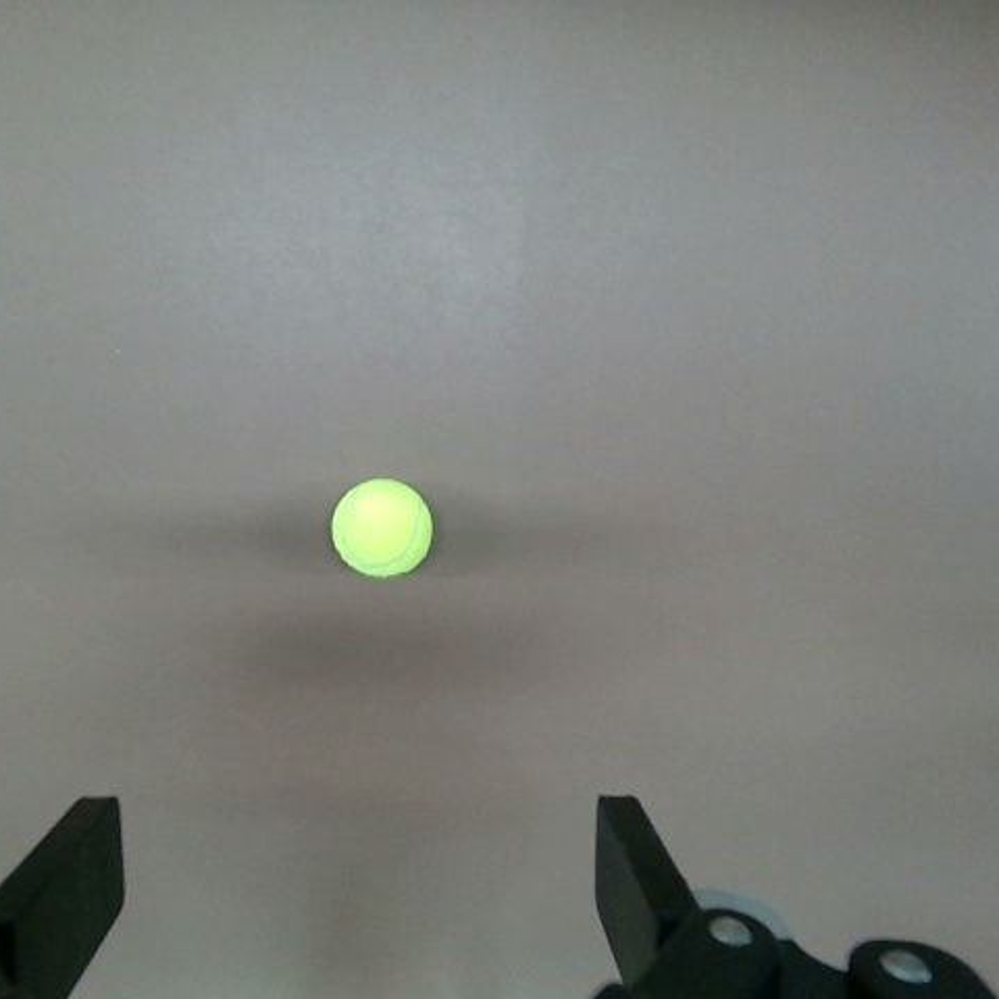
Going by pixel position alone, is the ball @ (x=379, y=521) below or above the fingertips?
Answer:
The ball @ (x=379, y=521) appears above the fingertips in the shot.
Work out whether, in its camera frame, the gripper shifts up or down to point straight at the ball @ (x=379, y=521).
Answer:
From the wrist cam's viewpoint, getting the tool on the ball @ (x=379, y=521) means going up.
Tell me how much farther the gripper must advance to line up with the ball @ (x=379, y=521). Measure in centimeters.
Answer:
Depth-wise, along the approach, the ball @ (x=379, y=521) lies in front of the fingers by 33.1 centimeters.
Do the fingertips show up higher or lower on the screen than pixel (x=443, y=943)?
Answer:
In the frame, the fingertips appear higher than pixel (x=443, y=943).
